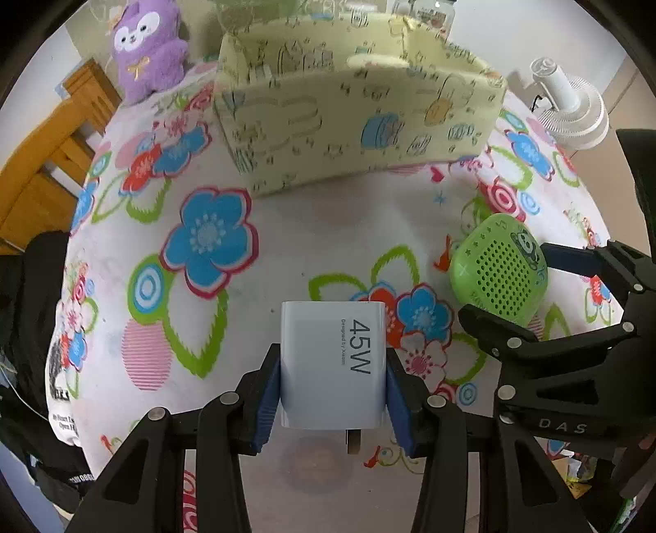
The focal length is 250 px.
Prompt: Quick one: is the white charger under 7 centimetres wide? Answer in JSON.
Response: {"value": true}

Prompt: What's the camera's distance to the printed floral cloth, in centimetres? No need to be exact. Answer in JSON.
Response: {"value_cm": 17}

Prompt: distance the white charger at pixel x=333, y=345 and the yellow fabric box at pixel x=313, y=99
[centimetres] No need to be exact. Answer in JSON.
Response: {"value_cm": 12}

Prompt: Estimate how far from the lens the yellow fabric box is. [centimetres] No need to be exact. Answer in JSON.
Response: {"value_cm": 11}

